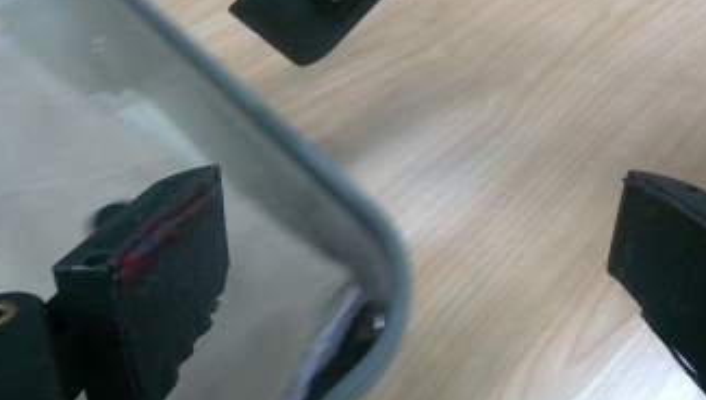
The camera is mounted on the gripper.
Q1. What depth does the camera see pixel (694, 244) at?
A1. 7.4 cm

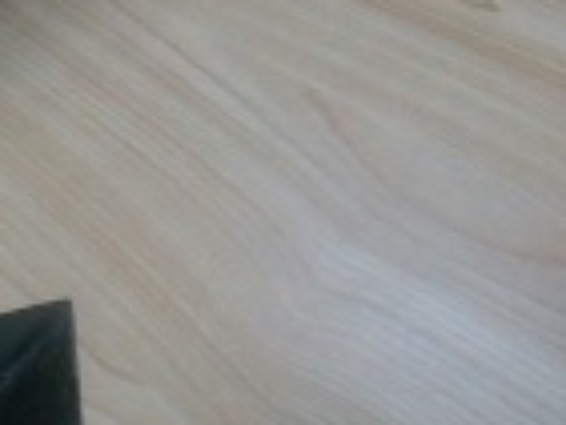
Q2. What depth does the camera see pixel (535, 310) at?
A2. 20.4 cm

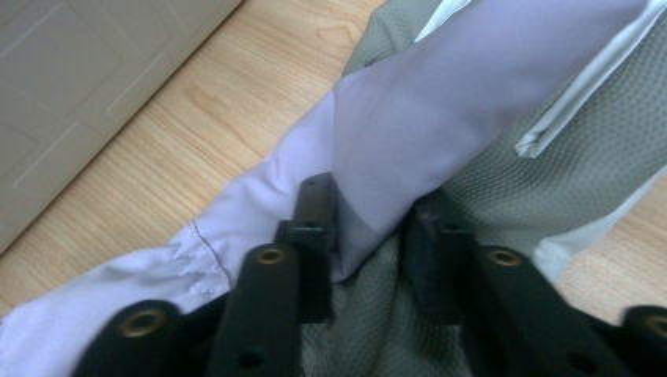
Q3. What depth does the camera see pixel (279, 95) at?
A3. 14.4 cm

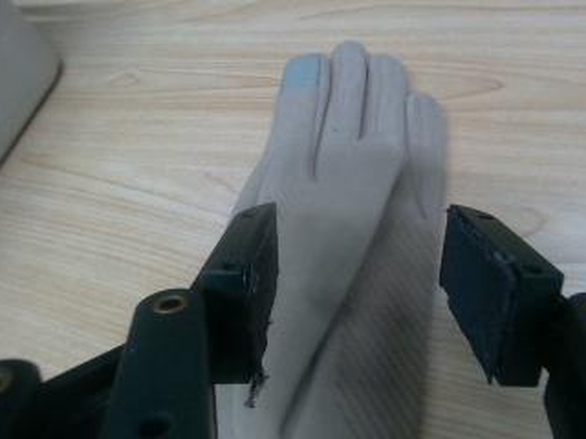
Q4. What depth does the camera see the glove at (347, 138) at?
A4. 16.4 cm

